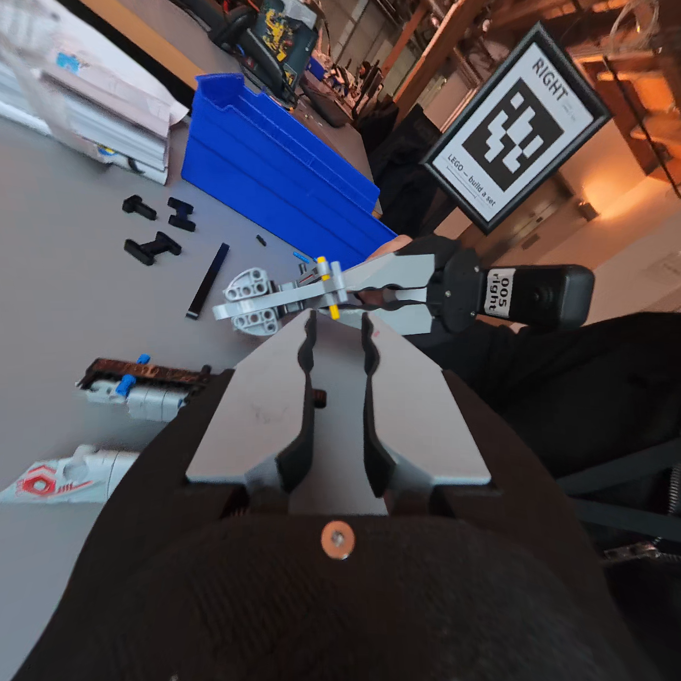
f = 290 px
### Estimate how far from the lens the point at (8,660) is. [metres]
Depth: 0.096 metres.

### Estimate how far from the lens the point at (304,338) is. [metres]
Depth: 0.109 metres.

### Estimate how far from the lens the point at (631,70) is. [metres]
Depth: 3.591 metres.

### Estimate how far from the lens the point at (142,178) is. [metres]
Depth: 0.300 metres.

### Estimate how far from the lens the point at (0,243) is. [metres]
Depth: 0.176 metres.

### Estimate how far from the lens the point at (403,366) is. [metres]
Depth: 0.095 metres.

